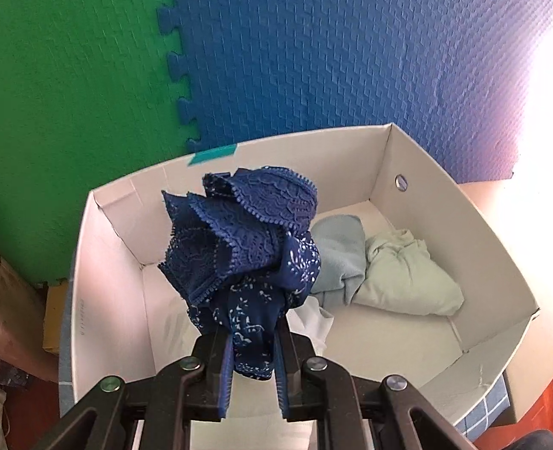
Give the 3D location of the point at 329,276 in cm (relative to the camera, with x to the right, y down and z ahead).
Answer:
(4.0, 3.8, 19.2)

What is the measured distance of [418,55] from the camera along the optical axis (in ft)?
1.126

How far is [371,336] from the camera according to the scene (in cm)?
21.2

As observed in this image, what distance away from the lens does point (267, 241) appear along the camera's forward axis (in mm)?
94

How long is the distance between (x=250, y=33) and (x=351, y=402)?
1.275 feet

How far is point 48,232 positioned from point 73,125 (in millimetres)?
266

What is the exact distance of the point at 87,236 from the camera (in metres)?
0.151

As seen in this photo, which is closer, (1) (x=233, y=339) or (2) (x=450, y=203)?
(1) (x=233, y=339)

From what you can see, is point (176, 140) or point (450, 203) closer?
point (450, 203)

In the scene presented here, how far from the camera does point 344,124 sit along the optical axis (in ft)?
1.425

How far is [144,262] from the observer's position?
10.05 inches

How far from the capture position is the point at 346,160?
257 millimetres

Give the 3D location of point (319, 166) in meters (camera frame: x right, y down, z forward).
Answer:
(0.042, -0.057, 0.249)

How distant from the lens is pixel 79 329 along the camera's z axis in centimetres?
10.8

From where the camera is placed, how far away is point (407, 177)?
0.242m

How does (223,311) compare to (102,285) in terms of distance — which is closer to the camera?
(223,311)

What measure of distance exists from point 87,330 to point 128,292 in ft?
0.285

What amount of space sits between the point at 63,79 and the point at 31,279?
54.9cm

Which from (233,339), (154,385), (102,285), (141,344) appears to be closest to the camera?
(154,385)

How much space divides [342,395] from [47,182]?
0.527 m

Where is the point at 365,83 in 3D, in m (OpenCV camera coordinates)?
(0.155, -0.239, 0.380)

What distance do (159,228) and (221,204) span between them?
0.532ft

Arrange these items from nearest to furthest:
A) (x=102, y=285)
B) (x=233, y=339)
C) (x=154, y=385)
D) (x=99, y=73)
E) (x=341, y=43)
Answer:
(x=154, y=385)
(x=233, y=339)
(x=102, y=285)
(x=99, y=73)
(x=341, y=43)
